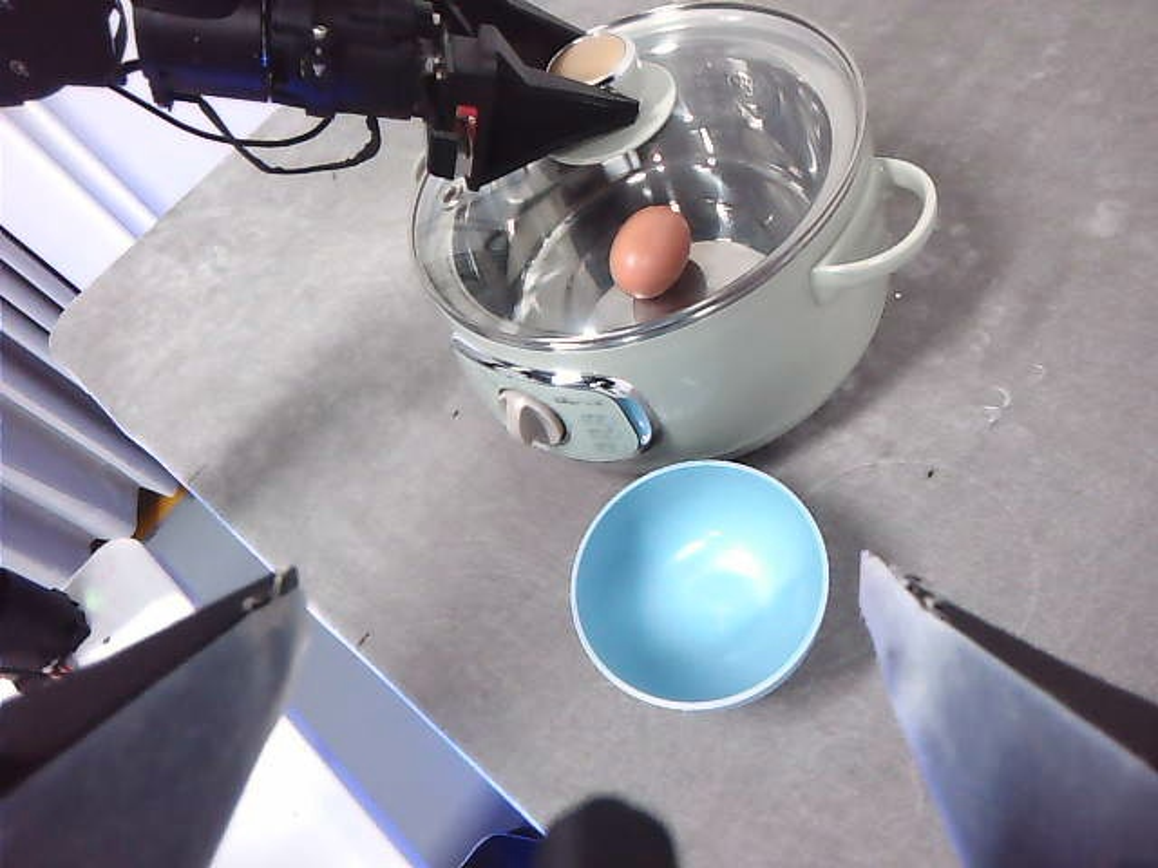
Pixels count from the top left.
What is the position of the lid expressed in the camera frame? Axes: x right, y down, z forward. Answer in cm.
[9.2, -16.2, 47.4]
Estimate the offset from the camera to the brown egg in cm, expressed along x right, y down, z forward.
[3.3, -10.6, 44.8]
